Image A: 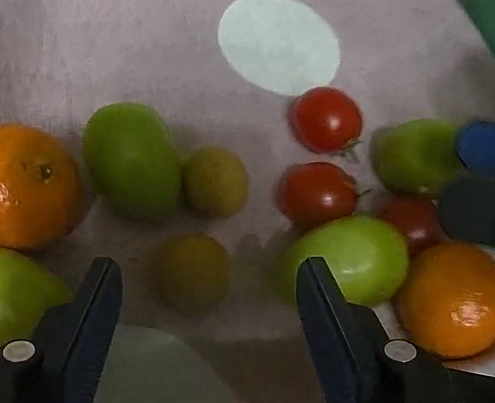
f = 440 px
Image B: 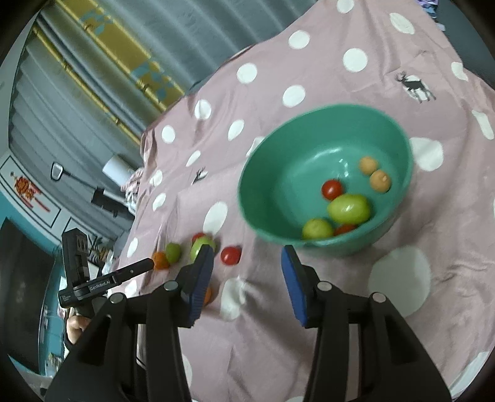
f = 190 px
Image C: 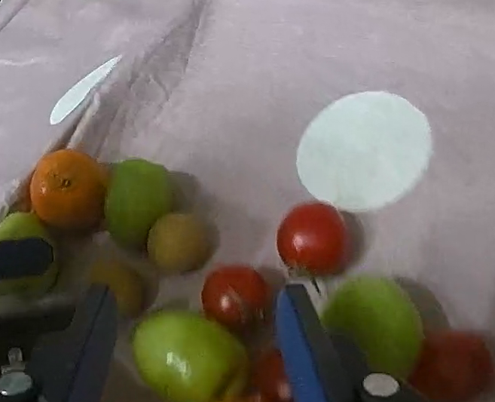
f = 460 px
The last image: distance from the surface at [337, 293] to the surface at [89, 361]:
3.7 inches
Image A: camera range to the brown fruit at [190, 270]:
5.7 inches
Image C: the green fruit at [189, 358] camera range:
6.1 inches
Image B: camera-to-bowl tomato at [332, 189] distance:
8.7 inches
